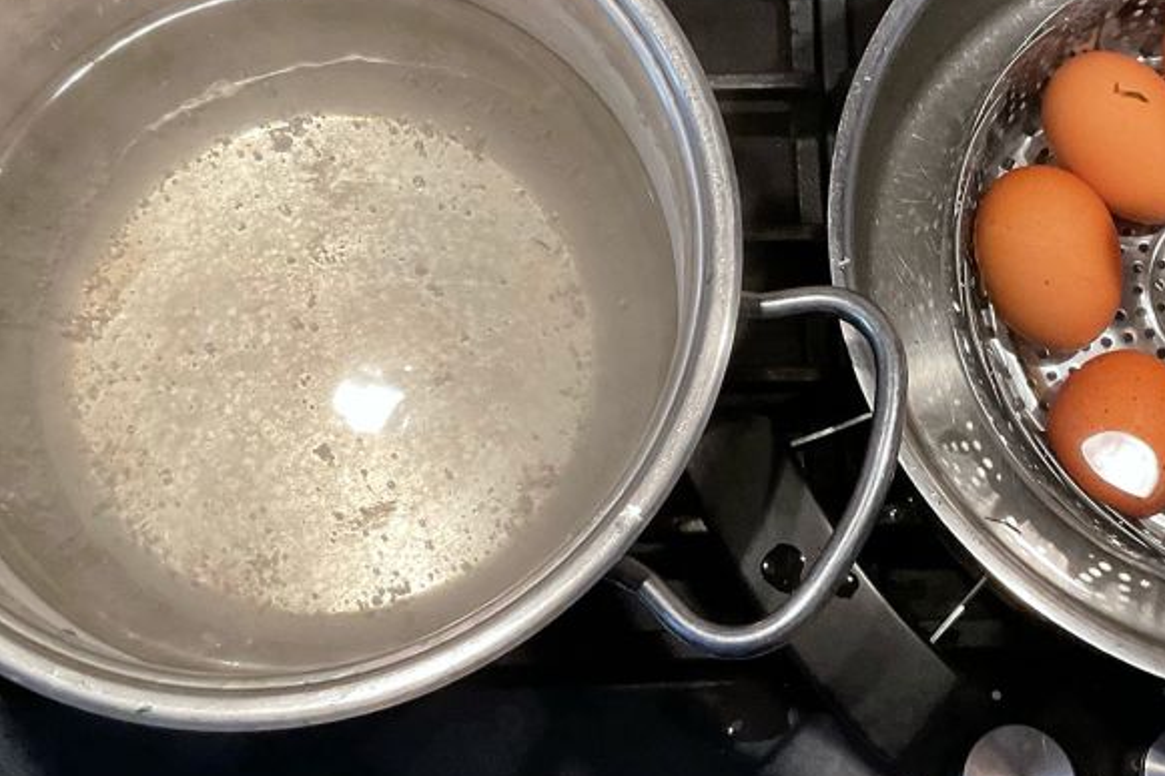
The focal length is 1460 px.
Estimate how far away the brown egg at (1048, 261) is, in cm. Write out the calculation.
Edge pixels: (1048, 165), (1048, 355)
Actual size ~ 8.1 cm
Apparent size = 355 - 165 = 190 px
Distance from the camera = focal length * actual size / apparent size = 1460 * 8.1 / 190 = 62.2 cm
